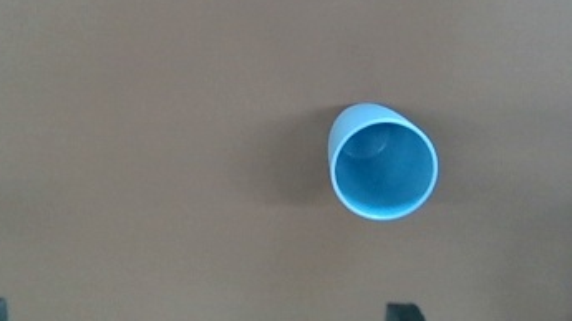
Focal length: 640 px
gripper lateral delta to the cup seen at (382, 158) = Right by 0.14 meters
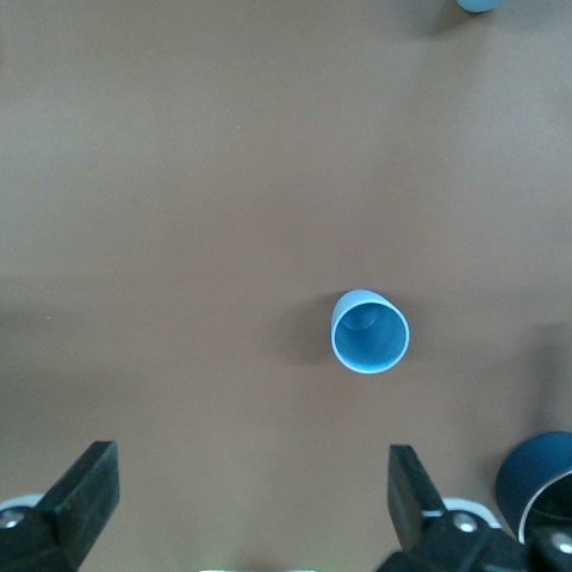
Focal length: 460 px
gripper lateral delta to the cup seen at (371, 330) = Right by 0.12 meters
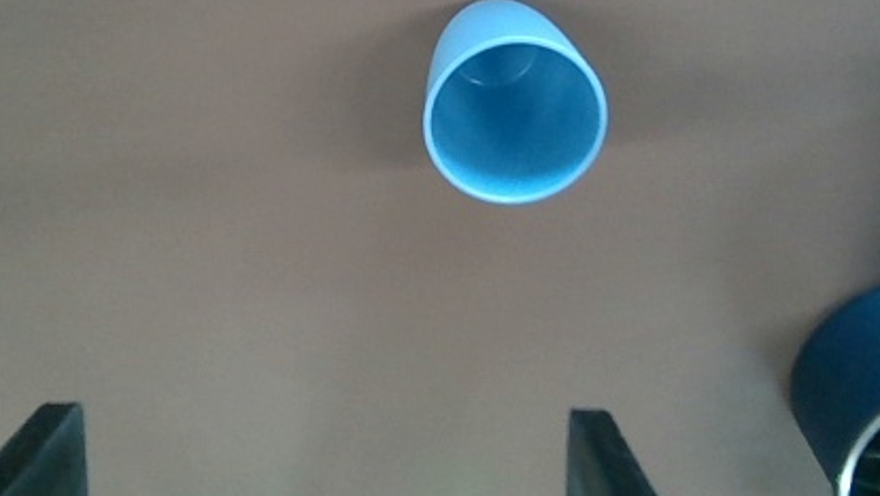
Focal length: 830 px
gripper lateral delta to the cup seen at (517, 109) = Right by 0.08 meters
